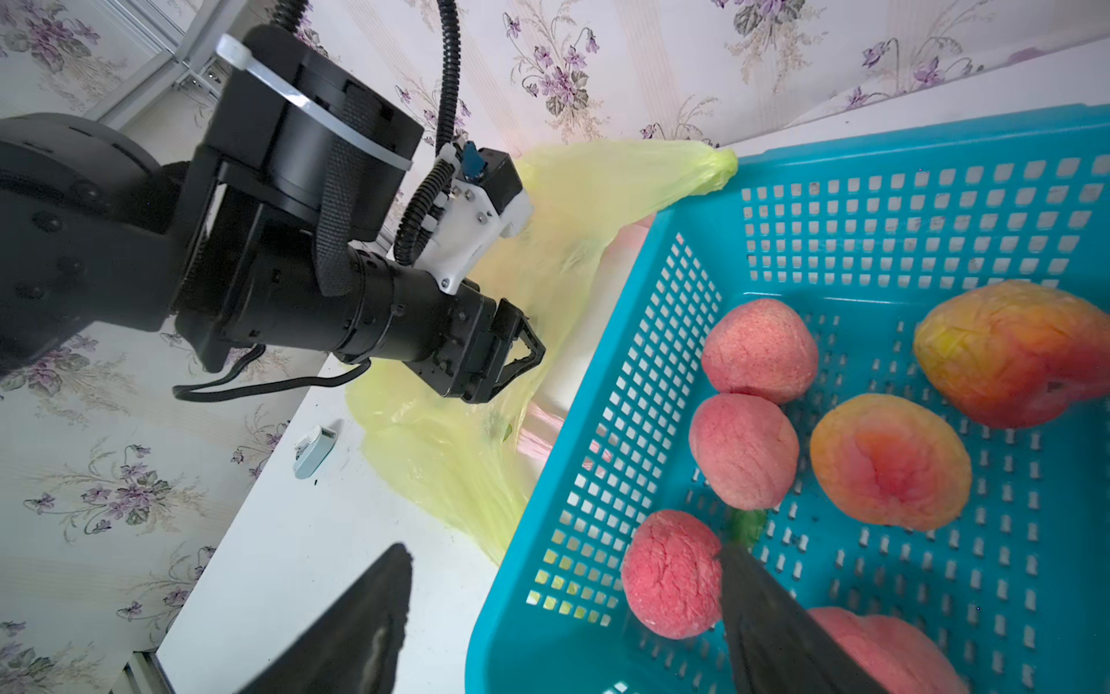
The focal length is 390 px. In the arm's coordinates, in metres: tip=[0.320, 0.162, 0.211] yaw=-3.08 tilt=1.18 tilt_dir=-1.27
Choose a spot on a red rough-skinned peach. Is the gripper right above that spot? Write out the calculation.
Red rough-skinned peach: at (673, 575)
Going straight down, the gripper lands at: (716, 622)
Offset right in the picture ≈ -0.014 m
Offset up in the picture ≈ 0.019 m
Picture right, in the arm's axes = (cos(yaw), sin(yaw)) = (cos(-3.08), sin(-3.08)) = (-0.998, -0.062)
Picture up, in the arm's axes = (-sin(yaw), cos(yaw)) = (0.062, -0.998)
Move = offset right × picture right + offset up × picture up = -0.014 × (-0.998, -0.062) + 0.019 × (0.062, -0.998) = (0.015, -0.018) m
New position = tip + move = (0.320, 0.162) + (0.015, -0.018) = (0.335, 0.144) m
Length of the move = √(0.015² + (-0.018)²) = 0.023 m
Lined up (within 0.02 m)? 0.023 ≥ 0.02, so no
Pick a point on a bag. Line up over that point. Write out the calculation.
Bag: at (721, 164)
Going straight down, the gripper lands at: (716, 622)
Offset right in the picture ≈ 0.075 m
Offset up in the picture ≈ 0.224 m
Picture right, in the arm's axes = (cos(yaw), sin(yaw)) = (cos(-3.08), sin(-3.08)) = (-0.998, -0.062)
Picture up, in the arm's axes = (-sin(yaw), cos(yaw)) = (0.062, -0.998)
Move = offset right × picture right + offset up × picture up = 0.075 × (-0.998, -0.062) + 0.224 × (0.062, -0.998) = (-0.061, -0.228) m
New position = tip + move = (0.320, 0.162) + (-0.061, -0.228) = (0.259, -0.066) m
Length of the move = √((-0.061)² + (-0.228)²) = 0.236 m
Already lined up (within 0.02 m)? 0.236 ≥ 0.02, so no
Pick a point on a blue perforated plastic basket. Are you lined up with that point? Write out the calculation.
Blue perforated plastic basket: at (900, 209)
Going straight down, the gripper lands at: (716, 622)
Offset right in the picture ≈ 0.163 m
Offset up in the picture ≈ 0.194 m
Picture right, in the arm's axes = (cos(yaw), sin(yaw)) = (cos(-3.08), sin(-3.08)) = (-0.998, -0.062)
Picture up, in the arm's axes = (-sin(yaw), cos(yaw)) = (0.062, -0.998)
Move = offset right × picture right + offset up × picture up = 0.163 × (-0.998, -0.062) + 0.194 × (0.062, -0.998) = (-0.151, -0.204) m
New position = tip + move = (0.320, 0.162) + (-0.151, -0.204) = (0.169, -0.042) m
Length of the move = √((-0.151)² + (-0.204)²) = 0.254 m
Lined up (within 0.02 m)? 0.254 ≥ 0.02, so no
